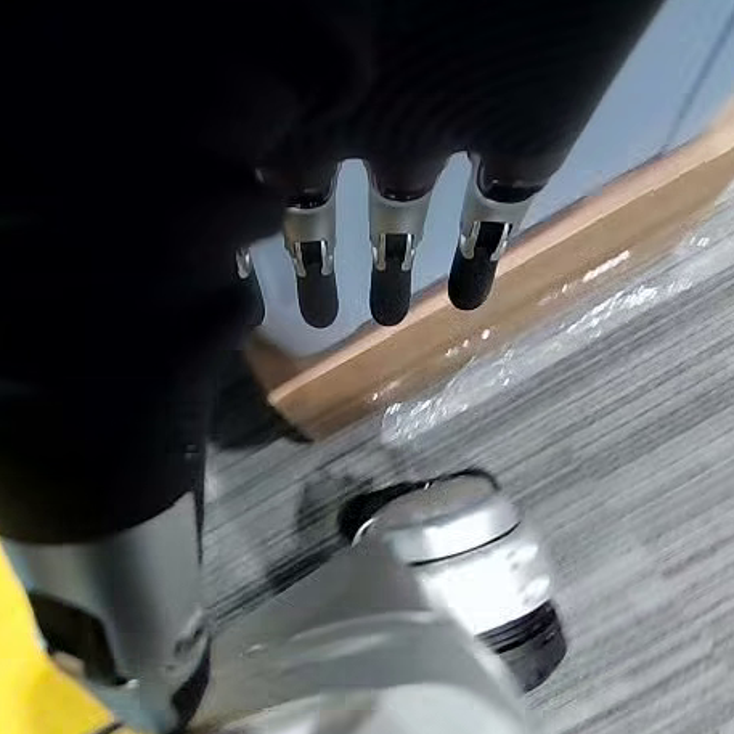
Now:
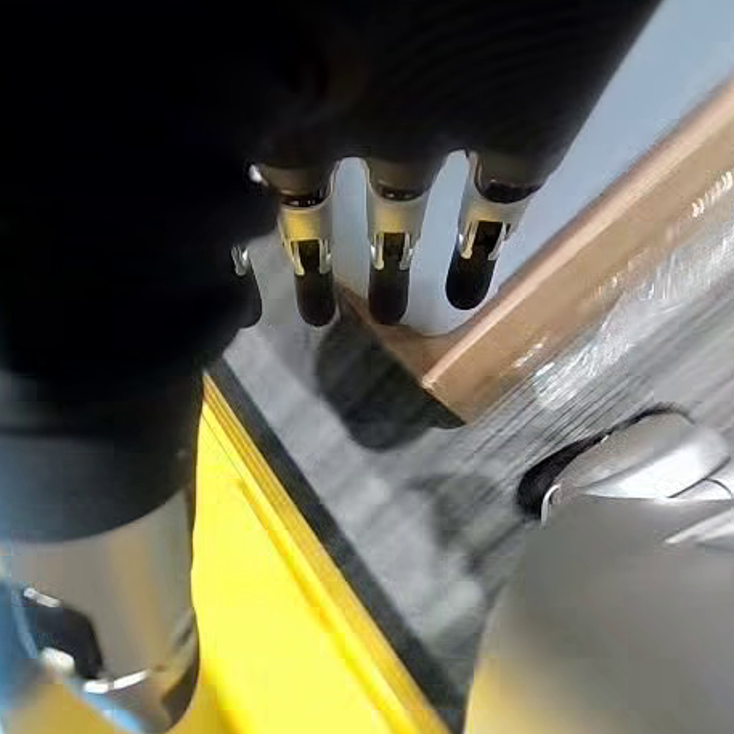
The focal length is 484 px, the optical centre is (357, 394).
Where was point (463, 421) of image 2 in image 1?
[309, 439]
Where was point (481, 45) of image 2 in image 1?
on the gripper
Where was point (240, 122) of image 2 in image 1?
on the gripper
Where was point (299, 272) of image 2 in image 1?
on the gripper
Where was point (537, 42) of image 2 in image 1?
on the gripper
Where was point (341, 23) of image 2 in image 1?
on the gripper
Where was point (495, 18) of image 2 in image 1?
on the gripper
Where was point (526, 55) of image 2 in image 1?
on the gripper
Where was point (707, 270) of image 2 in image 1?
[541, 355]
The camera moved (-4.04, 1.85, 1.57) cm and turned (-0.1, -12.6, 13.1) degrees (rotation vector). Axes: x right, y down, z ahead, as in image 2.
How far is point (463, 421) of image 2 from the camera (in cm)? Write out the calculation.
Same point in image 1: (309, 439)
Lens distortion: small
Without the rotation = (309, 439) rotated by (0.1, 12.6, -13.1) degrees = (426, 436)
Disparity in x = 426 - 463 = -37 px
Pixels from centre = 426 - 357 = 69 px
Depth = (focal length × move right - pixels from centre × move ahead) / disparity = (484 × (-4.04) - 69 × 1.57) / (-37) = (-1955.36 - 108.33) / (-37) = -2063.69 / (-37) = 55.8 cm
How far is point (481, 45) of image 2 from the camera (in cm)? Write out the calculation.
Same point in image 1: it moves with the camera, so can't triangulate
Depth by eye ≈ 5.3 cm
